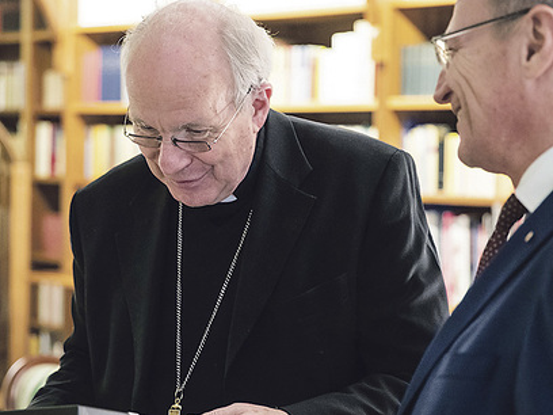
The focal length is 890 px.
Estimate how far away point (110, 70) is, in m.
4.78
